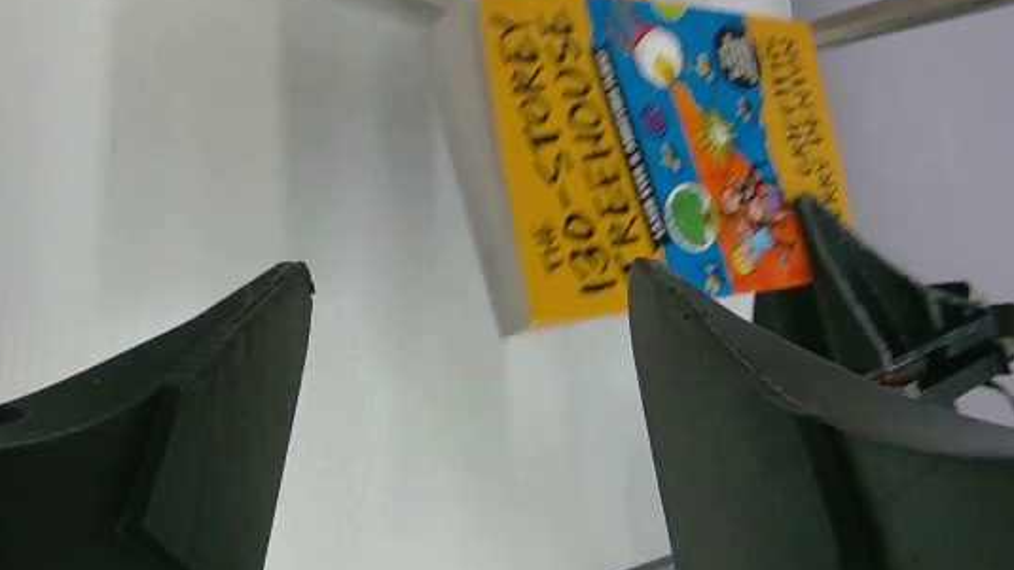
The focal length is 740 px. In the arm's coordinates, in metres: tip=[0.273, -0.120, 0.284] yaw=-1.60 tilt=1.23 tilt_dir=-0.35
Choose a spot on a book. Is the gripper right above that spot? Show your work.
Book: pixel (624, 127)
Spot straight below the gripper: (96, 326)
Offset right in the picture ~ 0.136 m
Offset up in the picture ~ 0.076 m
Picture right, in the arm's axes = (cos(yaw), sin(yaw)) = (cos(-1.60), sin(-1.60)) = (-0.029, -1.000)
Picture up, in the arm's axes = (-sin(yaw), cos(yaw)) = (1.000, -0.029)
Move = offset right * picture right + offset up * picture up = 0.136 * (-0.029, -1.000) + 0.076 * (1.000, -0.029) = (0.072, -0.138) m
New position = tip + move = (0.273, -0.120) + (0.072, -0.138) = (0.345, -0.258) m
Distance to move = sqrt(0.072**2 + (-0.138)**2) = 0.156 m
Lined up (within 0.02 m)? 0.156 >= 0.02, so no
